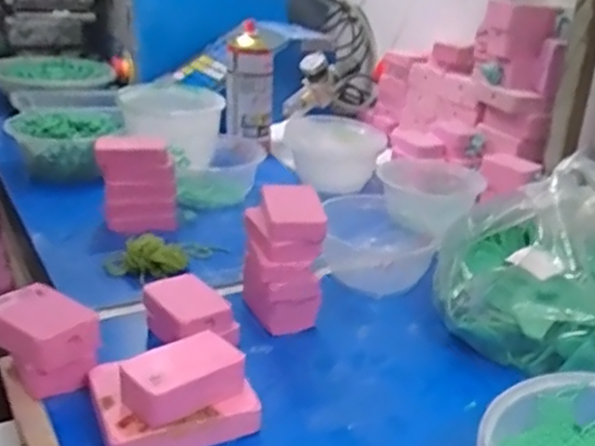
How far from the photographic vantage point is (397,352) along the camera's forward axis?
579 millimetres

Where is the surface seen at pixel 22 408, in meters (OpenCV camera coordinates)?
(-0.189, 0.131, 0.510)

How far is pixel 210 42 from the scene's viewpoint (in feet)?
4.145

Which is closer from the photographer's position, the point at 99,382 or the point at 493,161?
the point at 99,382

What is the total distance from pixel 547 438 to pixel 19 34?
44.22 inches

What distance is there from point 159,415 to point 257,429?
6.9cm

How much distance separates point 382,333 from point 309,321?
0.214 feet

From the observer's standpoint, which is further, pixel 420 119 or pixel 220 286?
pixel 420 119

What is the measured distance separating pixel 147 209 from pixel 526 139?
19.11 inches

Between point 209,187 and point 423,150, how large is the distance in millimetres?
291

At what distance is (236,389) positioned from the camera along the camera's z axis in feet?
1.563

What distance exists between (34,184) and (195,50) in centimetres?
45.0

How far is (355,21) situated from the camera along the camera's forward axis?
1.281 metres

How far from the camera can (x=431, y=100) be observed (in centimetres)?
103.0

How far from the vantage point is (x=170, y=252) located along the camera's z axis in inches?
27.65

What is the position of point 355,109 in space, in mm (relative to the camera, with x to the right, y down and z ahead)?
(107, -201, 1242)

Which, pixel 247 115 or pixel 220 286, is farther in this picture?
pixel 247 115

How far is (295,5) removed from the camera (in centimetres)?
127.3

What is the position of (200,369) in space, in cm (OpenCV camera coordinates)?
(-6.2, 9.7, 46.2)

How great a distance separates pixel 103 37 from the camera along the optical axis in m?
1.334

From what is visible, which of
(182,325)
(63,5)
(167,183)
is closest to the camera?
(182,325)

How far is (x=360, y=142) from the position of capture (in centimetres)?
97.6

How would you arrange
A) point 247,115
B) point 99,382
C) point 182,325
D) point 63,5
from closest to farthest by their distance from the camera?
point 99,382
point 182,325
point 247,115
point 63,5
